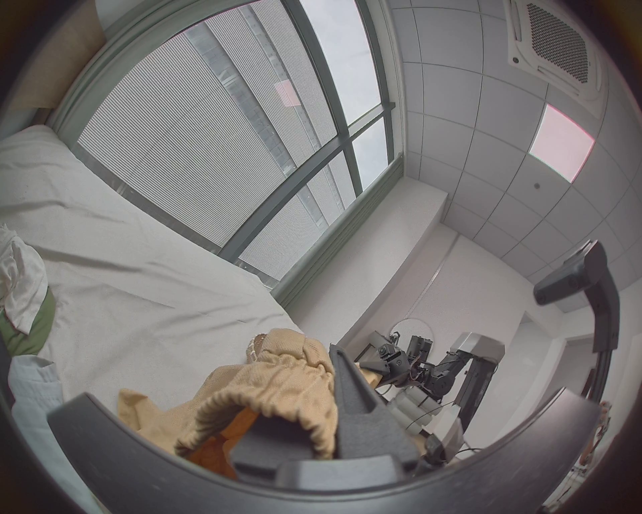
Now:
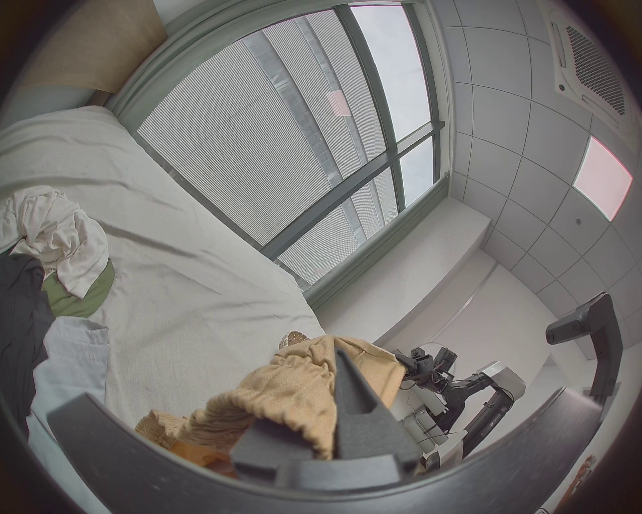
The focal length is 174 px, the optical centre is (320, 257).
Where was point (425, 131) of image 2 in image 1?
[376, 113]
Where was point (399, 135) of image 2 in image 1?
[349, 119]
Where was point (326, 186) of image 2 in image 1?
[282, 179]
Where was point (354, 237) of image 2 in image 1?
[316, 226]
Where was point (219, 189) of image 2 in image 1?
[164, 193]
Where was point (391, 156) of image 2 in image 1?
[343, 140]
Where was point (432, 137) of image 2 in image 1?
[383, 118]
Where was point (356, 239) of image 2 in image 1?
[318, 228]
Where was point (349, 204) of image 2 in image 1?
[307, 194]
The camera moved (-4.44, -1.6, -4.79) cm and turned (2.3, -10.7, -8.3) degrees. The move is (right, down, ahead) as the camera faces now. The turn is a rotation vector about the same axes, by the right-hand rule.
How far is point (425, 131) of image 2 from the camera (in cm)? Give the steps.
Same point in image 1: (376, 113)
Lens distortion: too large to triangulate
Depth by eye ≈ 151.9 cm
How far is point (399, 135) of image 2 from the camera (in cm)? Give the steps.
Same point in image 1: (349, 119)
Lens distortion: too large to triangulate
Depth by eye ≈ 153.2 cm
